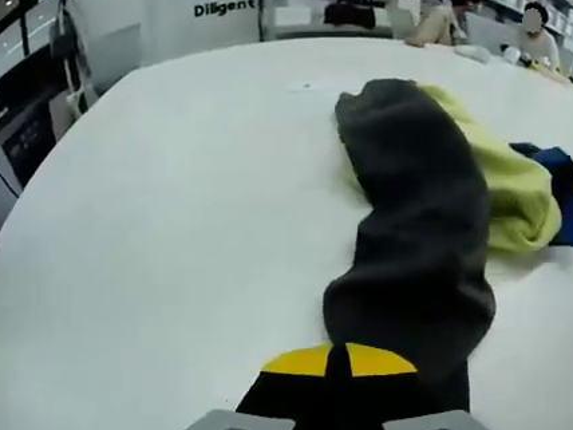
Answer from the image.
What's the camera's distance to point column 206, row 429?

5.3 centimeters

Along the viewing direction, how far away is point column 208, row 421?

5.6 centimeters

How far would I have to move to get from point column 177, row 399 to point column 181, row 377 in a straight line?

1.4 centimeters

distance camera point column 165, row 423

10.8 centimeters

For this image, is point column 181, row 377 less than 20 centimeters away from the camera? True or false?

True

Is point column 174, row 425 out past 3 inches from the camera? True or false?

True

